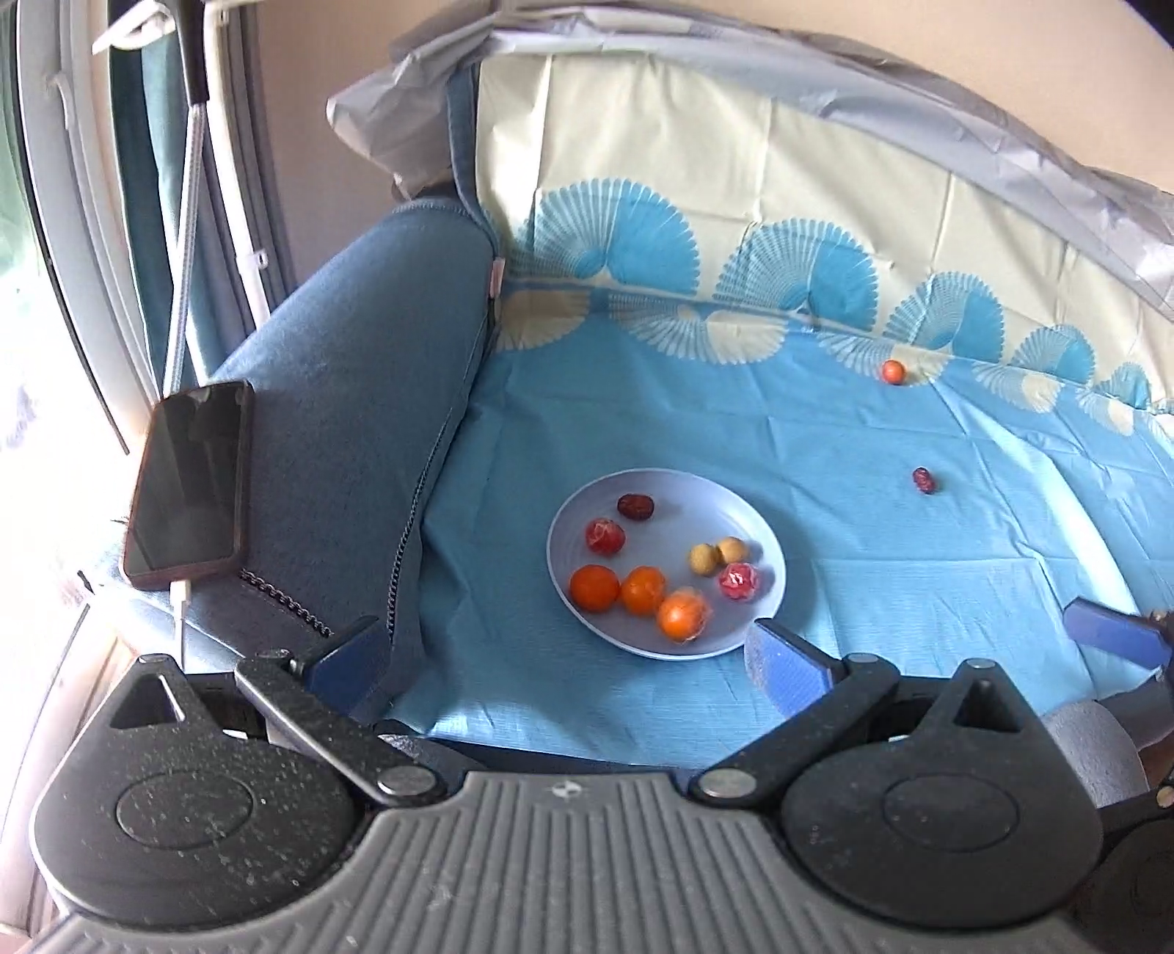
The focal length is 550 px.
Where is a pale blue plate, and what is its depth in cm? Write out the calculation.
Location: (695, 508)
Edges: (547, 547), (784, 581)
Span in the image = √((784 - 547)² + (581 - 547)²) = 239 px
Actual span ≈ 19.4 cm
Distance from the camera = focal length × actual span / span in the image = 550 × 19.4 / 239 = 44.6 cm
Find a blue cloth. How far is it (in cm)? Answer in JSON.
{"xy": [805, 445], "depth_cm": 57.2}
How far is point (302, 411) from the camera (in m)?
0.332
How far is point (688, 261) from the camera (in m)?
0.703
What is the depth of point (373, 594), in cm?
32.8
